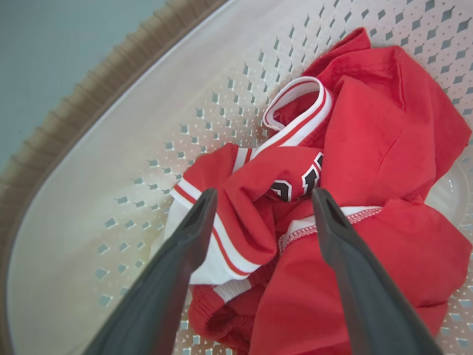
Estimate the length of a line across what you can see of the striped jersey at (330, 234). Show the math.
True size ≈ 24.7 cm
Opposite edges: (206, 338), (465, 122)
Size in pixels = √((465 − 206)² + (338 − 122)²) = 337 px
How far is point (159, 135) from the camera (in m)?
0.125
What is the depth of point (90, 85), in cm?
8.1
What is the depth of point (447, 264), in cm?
15.1
